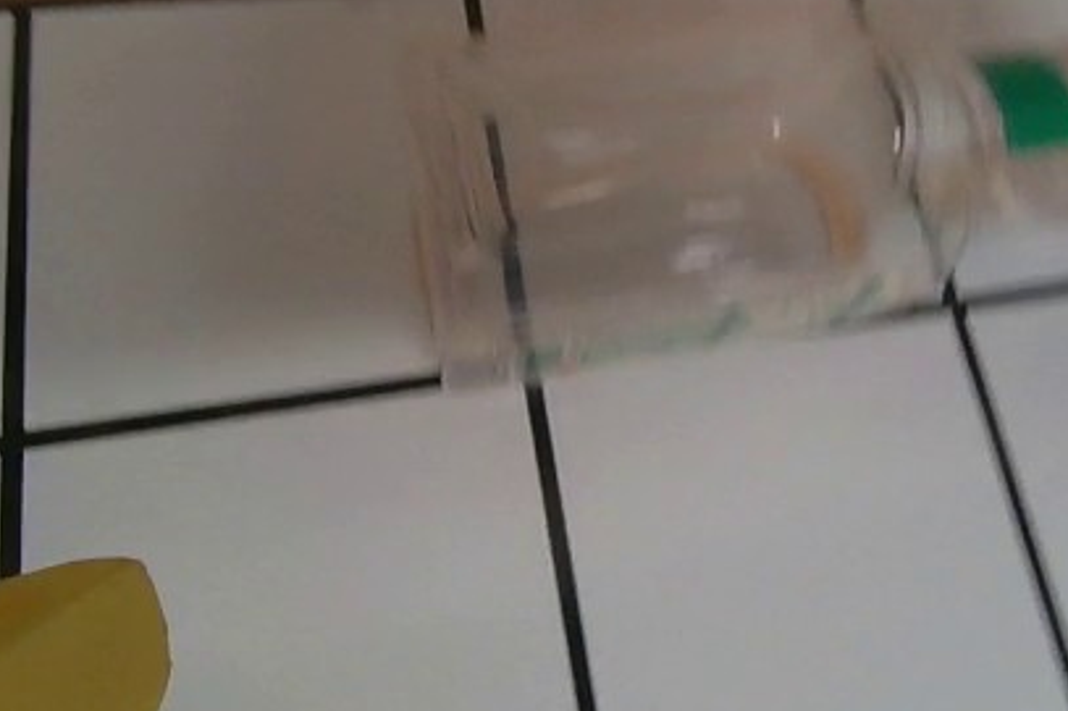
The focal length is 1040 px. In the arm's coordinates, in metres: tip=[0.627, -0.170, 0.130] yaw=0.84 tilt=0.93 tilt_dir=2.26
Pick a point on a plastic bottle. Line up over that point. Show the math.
Plastic bottle: at (688, 184)
Where the gripper would land: (548, 677)
Offset right in the image ≈ 0.027 m
Offset up in the image ≈ 0.105 m
Image right, in the arm's axes = (cos(yaw), sin(yaw)) = (cos(0.84), sin(0.84)) = (0.667, 0.745)
Image up, in the arm's axes = (-sin(yaw), cos(yaw)) = (-0.745, 0.667)
Move = offset right × image right + offset up × image up = 0.027 × (0.667, 0.745) + 0.105 × (-0.745, 0.667) = (-0.060, 0.090) m
Target = tip + move = (0.627, -0.170) + (-0.060, 0.090) = (0.567, -0.080) m
Distance to move = √((-0.060)² + 0.090²) = 0.108 m
Lined up already (within 0.02 m)? 0.108 ≥ 0.02, so no
